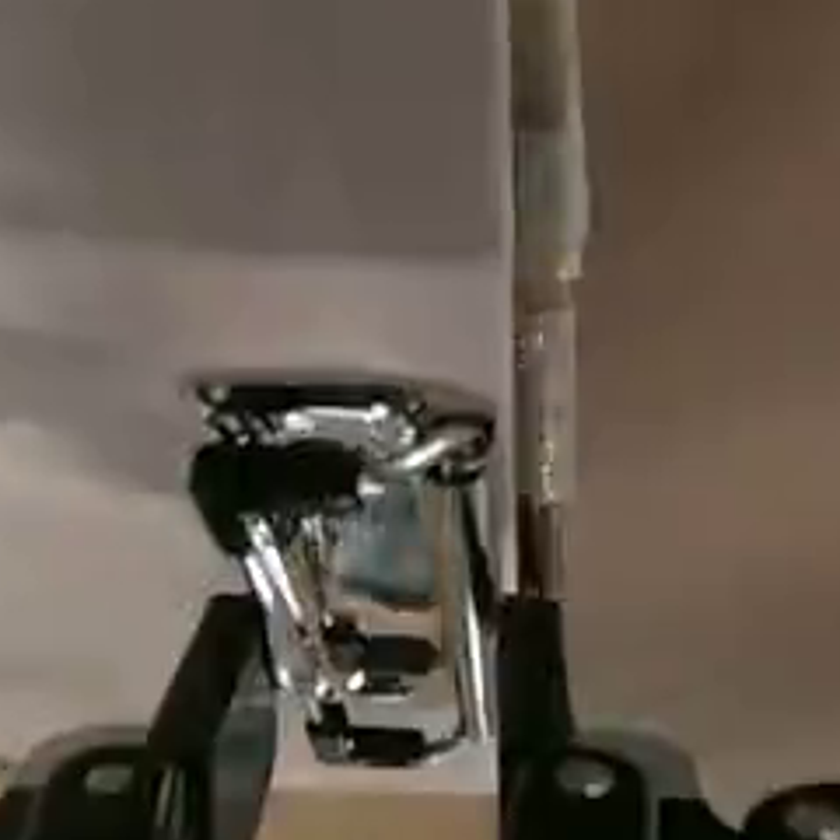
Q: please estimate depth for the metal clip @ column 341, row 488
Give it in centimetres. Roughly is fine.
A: 14
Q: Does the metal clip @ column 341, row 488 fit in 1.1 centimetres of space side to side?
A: no
